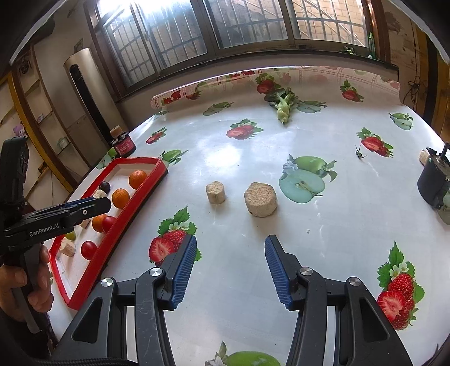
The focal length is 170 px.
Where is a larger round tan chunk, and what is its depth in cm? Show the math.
Pixel: (260, 196)
Opposite edges: (256, 182), (265, 216)
Apparent size = √((265 − 256)² + (216 − 182)²) = 35 px
Actual size ≈ 3.8 cm
Depth = focal length × actual size ÷ apparent size = 170 × 3.8 ÷ 35 = 18.5 cm
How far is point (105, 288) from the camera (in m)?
0.06
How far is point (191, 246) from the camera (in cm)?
10.7
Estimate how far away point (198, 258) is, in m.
0.18
